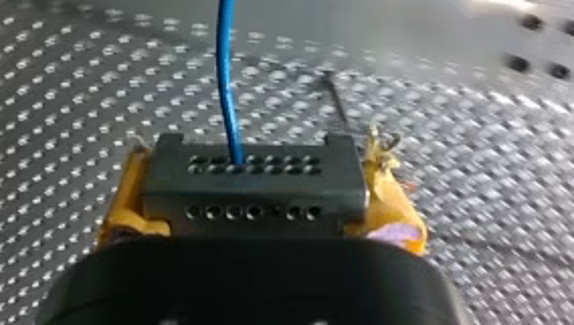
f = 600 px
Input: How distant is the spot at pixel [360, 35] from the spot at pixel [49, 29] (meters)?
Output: 0.219
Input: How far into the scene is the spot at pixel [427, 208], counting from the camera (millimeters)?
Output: 485
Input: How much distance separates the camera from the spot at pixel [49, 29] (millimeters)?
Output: 414
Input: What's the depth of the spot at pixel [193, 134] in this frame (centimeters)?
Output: 45.2
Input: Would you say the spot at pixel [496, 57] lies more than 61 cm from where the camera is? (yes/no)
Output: no
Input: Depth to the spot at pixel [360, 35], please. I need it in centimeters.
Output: 42.5
